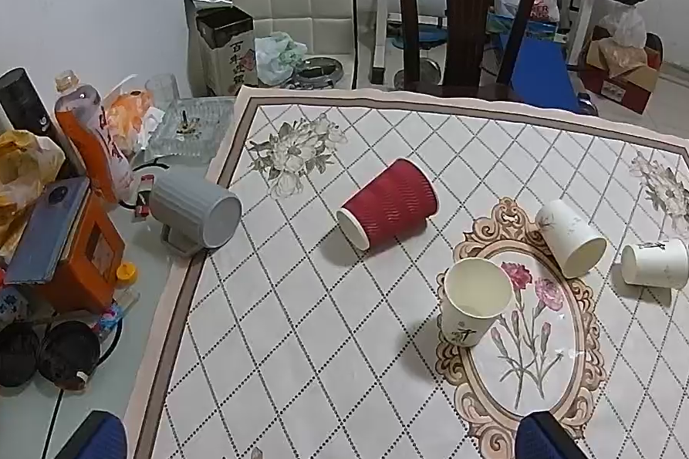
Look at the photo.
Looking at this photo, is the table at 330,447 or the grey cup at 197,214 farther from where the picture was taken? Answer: the grey cup
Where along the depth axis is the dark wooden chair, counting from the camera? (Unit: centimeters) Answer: 115.0 centimetres
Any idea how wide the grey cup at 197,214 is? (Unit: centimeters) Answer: 12.3 centimetres
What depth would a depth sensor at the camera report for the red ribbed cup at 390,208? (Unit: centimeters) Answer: 57.1 centimetres
